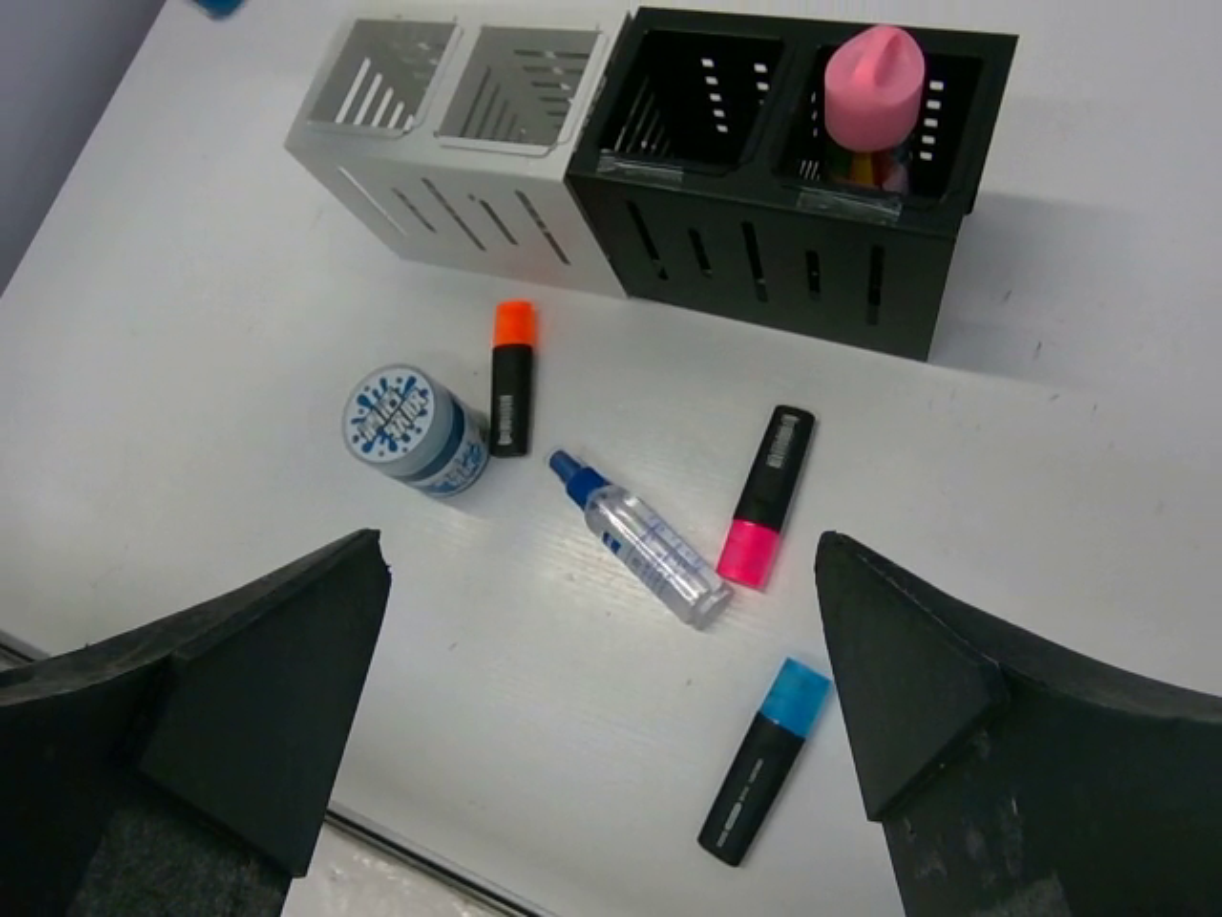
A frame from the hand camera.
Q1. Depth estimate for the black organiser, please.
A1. 39.9 centimetres.

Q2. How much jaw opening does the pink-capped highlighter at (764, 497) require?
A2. 2.7 centimetres.

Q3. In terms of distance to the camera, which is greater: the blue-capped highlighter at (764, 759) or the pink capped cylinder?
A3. The blue-capped highlighter.

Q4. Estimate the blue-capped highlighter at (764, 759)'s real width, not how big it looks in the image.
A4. 2.7 centimetres.

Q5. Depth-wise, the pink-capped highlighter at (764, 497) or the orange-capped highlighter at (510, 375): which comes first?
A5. The pink-capped highlighter.

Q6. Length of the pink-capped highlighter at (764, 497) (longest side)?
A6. 10.4 centimetres.

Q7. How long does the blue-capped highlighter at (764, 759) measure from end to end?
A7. 10.5 centimetres.

